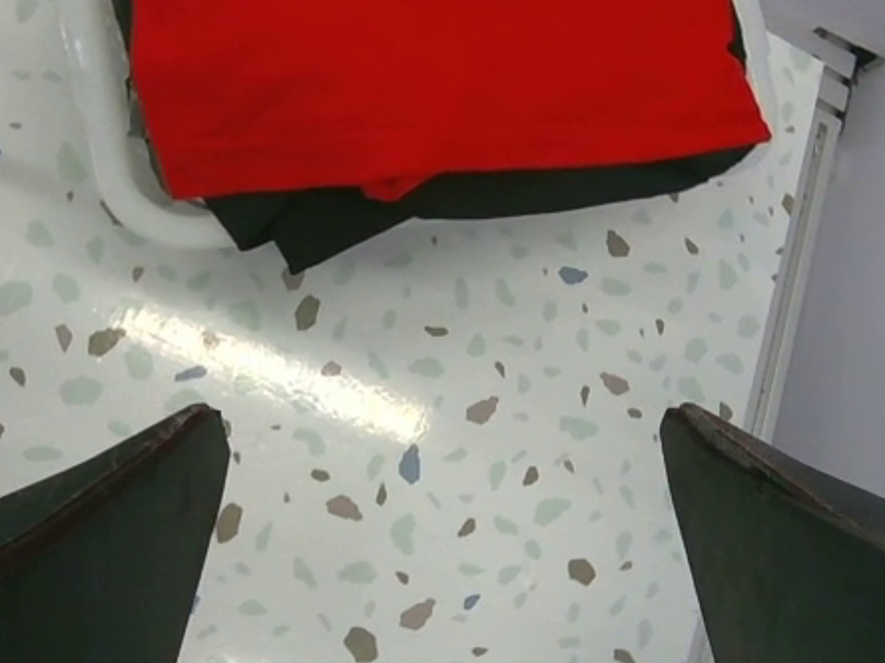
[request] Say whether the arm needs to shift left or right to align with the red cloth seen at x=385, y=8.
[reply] left
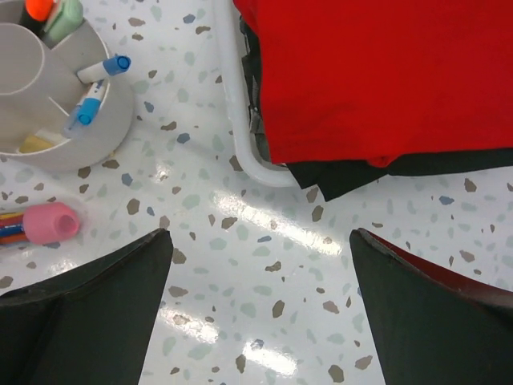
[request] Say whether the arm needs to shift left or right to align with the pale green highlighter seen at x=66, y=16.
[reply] left
